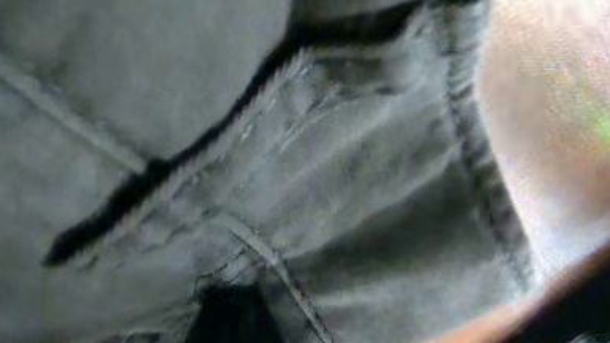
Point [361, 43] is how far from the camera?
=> 9.0 centimetres
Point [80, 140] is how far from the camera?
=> 7.6 centimetres
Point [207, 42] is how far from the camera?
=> 7.7 centimetres
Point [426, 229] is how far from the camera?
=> 13.2 centimetres
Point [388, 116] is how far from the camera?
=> 10.4 centimetres
